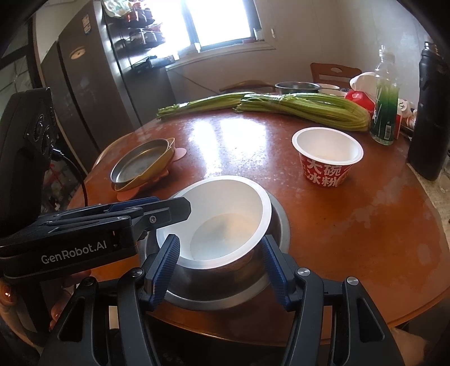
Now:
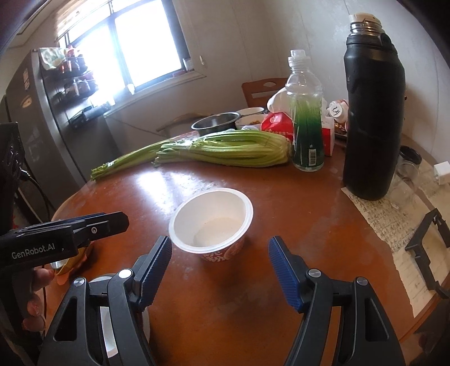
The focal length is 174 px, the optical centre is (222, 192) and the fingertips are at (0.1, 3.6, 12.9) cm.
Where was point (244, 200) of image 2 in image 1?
[352, 140]
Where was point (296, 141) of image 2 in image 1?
[377, 116]
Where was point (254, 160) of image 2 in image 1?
[340, 122]
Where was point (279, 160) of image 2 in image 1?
[361, 128]
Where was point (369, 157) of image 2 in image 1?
[430, 141]
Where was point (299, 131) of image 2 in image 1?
[381, 108]
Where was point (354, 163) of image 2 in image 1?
[419, 145]
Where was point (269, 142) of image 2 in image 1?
[356, 110]
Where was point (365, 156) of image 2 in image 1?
[428, 139]
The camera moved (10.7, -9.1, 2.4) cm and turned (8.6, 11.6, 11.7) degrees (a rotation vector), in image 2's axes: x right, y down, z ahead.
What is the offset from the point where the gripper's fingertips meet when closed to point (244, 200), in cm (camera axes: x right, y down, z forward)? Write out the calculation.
Same point in image 1: (352, 140)
Lens distortion: too large to triangulate
Depth ≈ 22.1 cm
Right of the camera ≈ 2.9 cm
Down from the camera ≈ 0.9 cm
Offset = (right, down, depth) - fingertips = (2.9, 0.9, 22.1) - (0.1, 3.6, 12.9) = (2.8, -2.7, 9.2) cm
Between the fingers? no
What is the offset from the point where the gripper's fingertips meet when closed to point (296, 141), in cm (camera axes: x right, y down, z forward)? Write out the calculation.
Same point in image 1: (377, 116)
Lens distortion: too large to triangulate
Depth ≈ 29.8 cm
Right of the camera ≈ 14.1 cm
Down from the camera ≈ -9.7 cm
Offset = (right, down, depth) - fingertips = (14.1, -9.7, 29.8) - (0.1, 3.6, 12.9) = (14.0, -13.3, 16.9) cm
Between the fingers? no
